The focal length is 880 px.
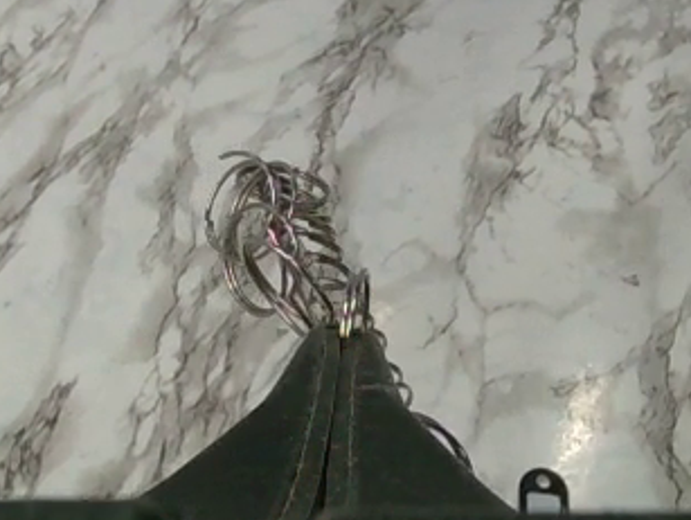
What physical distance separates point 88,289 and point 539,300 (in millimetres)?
263

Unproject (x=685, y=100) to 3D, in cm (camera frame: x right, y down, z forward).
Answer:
(19.7, -9.3, 50.1)

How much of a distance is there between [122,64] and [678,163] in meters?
0.405

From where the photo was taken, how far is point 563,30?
56.2 cm

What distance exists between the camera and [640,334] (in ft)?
1.379

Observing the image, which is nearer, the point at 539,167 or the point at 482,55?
the point at 539,167

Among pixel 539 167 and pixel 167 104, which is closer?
pixel 539 167

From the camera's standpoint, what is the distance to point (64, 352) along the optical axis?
504 mm

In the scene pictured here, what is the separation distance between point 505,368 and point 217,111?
0.282m

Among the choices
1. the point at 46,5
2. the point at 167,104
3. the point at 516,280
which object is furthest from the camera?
the point at 46,5

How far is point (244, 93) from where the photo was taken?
23.69 inches

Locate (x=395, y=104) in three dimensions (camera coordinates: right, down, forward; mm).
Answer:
(32, -99, 559)

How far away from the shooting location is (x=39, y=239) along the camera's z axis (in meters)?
0.566

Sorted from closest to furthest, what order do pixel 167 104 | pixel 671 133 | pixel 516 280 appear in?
pixel 516 280, pixel 671 133, pixel 167 104

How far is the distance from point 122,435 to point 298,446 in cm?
38.9

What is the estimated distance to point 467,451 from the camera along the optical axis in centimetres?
40.7

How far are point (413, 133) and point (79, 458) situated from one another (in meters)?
0.264

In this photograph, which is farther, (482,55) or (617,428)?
(482,55)

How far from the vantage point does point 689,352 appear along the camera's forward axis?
40.8 cm

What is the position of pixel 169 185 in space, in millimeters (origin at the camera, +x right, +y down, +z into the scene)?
(-111, -47, 565)

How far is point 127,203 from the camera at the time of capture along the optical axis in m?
0.565

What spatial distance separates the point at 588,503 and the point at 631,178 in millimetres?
186

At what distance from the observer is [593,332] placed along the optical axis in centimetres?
42.8
